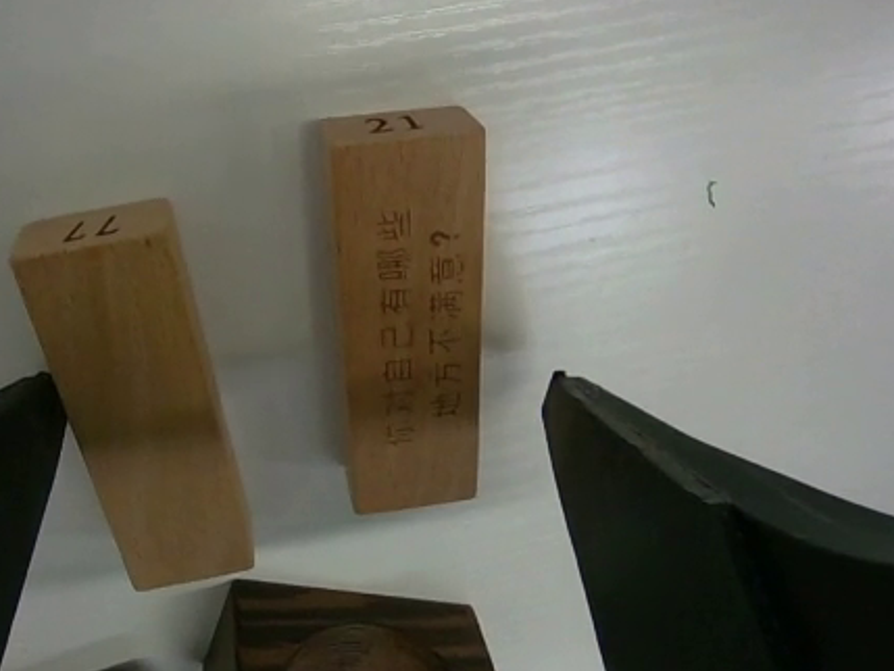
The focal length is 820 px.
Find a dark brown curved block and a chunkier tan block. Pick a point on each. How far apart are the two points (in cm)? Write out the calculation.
Dark brown curved block: at (394, 661), depth ≈ 18.3 cm
Chunkier tan block: at (403, 171), depth ≈ 12.5 cm
Offset in the image plane ≈ 10.2 cm
Depth offset = 18.3 - 12.5 = 5.8 cm
Straight-line distance = √(offset in the image plane² + depth offset²) = √(10.2² + 5.8²) = 11.7 cm
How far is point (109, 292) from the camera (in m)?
0.126
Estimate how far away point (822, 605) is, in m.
0.063
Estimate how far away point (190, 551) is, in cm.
15.5
